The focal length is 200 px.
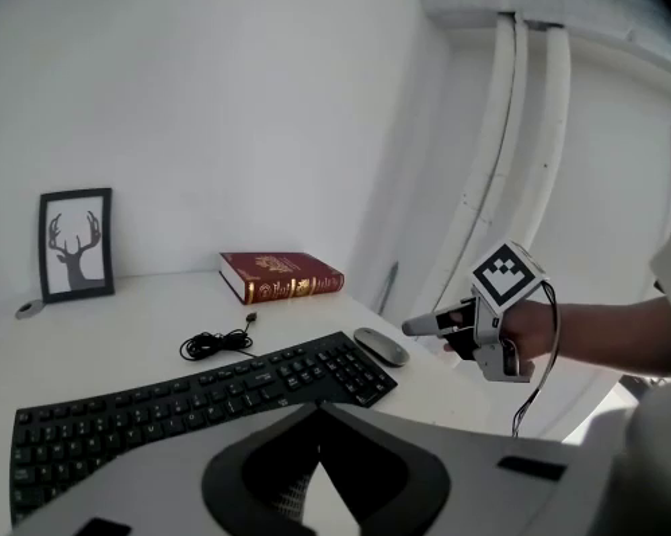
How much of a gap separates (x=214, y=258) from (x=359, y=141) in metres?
0.554

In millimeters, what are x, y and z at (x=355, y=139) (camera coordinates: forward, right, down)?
(596, 68, -403)

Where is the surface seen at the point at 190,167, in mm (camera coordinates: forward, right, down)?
(343, -288, -219)

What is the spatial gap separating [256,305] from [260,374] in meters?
0.187

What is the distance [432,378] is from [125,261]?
25.43 inches

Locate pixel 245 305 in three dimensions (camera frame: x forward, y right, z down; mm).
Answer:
(356, -171, 69)

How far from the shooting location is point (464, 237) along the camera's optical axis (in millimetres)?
631

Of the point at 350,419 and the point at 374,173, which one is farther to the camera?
the point at 374,173

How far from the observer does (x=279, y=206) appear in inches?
20.52

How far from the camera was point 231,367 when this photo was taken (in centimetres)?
19.6

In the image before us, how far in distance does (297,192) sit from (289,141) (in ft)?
0.438

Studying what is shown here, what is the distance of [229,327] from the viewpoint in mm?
284

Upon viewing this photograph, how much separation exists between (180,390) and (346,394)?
186 millimetres

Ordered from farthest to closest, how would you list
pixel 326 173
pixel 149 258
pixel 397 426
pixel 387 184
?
pixel 387 184 > pixel 326 173 > pixel 149 258 > pixel 397 426

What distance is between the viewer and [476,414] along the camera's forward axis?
24.6 centimetres

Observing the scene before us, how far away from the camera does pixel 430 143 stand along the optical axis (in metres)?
0.853

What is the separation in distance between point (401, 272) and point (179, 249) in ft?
3.041

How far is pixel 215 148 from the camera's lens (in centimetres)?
36.3

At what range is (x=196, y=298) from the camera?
1.070 ft

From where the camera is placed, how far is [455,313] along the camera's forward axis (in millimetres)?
235

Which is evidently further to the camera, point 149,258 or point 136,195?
point 149,258

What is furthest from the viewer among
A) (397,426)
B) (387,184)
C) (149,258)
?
(387,184)
